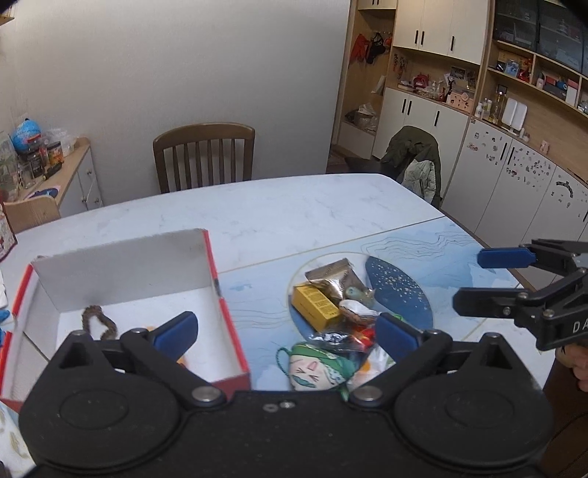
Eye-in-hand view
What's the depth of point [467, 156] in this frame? I'd estimate 172.9cm.
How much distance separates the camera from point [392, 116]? About 228.6cm from the camera.
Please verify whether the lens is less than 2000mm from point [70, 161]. Yep
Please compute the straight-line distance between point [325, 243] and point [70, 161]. approx 92.5cm
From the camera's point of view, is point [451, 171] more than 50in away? Yep
